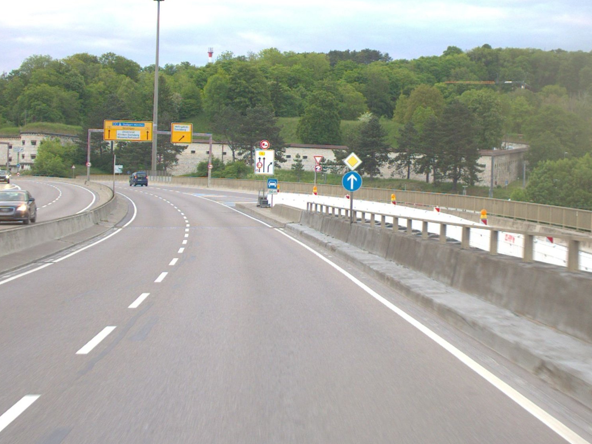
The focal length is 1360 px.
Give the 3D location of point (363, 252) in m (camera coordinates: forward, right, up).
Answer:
(32.82, 1.64, -0.73)

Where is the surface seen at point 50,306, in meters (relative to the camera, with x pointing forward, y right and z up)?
(19.26, -3.50, -1.19)

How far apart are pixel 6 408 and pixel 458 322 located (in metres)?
8.31

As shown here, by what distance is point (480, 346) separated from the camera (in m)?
14.5

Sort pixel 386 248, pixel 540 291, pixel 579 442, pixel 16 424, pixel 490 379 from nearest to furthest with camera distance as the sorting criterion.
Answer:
pixel 579 442, pixel 16 424, pixel 490 379, pixel 540 291, pixel 386 248

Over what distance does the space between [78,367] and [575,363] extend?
14.7ft

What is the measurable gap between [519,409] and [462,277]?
1155 cm

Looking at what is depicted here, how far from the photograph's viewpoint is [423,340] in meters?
14.9

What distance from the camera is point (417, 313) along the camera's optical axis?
1833 cm

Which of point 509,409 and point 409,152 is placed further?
point 409,152

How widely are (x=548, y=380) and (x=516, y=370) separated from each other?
696 mm

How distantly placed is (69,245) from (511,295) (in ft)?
71.0

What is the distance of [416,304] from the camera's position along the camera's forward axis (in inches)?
790

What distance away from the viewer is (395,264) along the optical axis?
2752 centimetres

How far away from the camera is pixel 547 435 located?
29.2ft

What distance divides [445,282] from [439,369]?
32.0 ft

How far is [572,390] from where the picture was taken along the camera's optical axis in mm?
11046

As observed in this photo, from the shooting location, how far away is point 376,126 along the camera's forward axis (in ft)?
131

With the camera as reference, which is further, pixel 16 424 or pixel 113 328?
pixel 113 328

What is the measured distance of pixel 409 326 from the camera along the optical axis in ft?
54.5

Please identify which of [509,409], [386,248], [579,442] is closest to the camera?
[579,442]

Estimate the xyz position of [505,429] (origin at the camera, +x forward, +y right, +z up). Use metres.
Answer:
(9.18, 1.42, -1.40)

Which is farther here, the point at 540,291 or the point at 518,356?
the point at 540,291
